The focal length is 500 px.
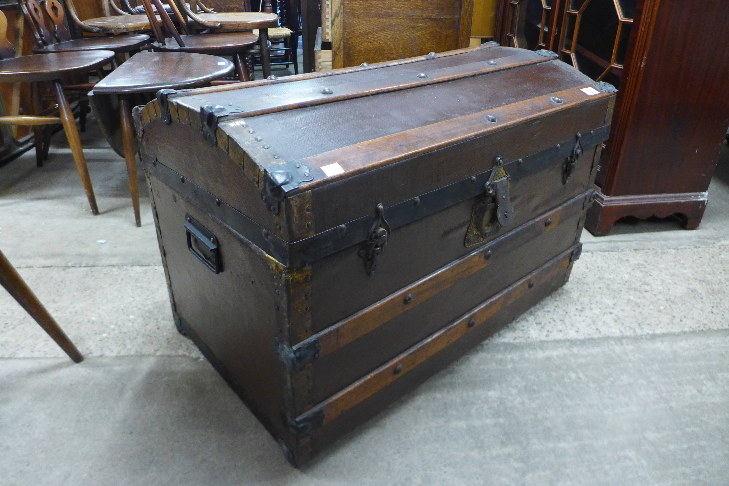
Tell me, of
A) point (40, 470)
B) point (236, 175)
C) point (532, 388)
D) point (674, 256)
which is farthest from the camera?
point (674, 256)

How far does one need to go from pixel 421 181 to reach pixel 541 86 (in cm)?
67

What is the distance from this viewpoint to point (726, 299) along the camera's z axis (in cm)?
191

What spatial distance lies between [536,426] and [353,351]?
0.58 metres

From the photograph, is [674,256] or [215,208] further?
[674,256]

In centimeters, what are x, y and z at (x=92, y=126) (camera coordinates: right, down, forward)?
(-214, -91, 390)

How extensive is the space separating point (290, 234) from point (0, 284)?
3.18 feet

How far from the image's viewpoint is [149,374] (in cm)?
153

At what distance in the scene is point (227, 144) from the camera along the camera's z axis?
992 mm

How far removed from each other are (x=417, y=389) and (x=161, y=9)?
2.25 m

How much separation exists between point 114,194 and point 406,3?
1.88 m

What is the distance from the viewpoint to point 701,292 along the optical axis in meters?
1.96

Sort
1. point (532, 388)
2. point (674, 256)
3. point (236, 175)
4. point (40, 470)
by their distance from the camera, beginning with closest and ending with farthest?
1. point (236, 175)
2. point (40, 470)
3. point (532, 388)
4. point (674, 256)

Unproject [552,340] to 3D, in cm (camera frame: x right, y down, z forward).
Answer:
(64, 33, 170)

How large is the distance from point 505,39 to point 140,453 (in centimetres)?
281

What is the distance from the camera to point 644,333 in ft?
5.69

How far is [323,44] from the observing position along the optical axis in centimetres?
253

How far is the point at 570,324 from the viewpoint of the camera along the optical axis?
1.78 meters

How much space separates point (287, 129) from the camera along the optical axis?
107 centimetres

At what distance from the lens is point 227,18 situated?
10.2ft

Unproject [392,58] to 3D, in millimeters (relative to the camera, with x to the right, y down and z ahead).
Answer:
(155, -1014, 2721)

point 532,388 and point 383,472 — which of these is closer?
point 383,472

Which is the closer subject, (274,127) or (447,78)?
(274,127)
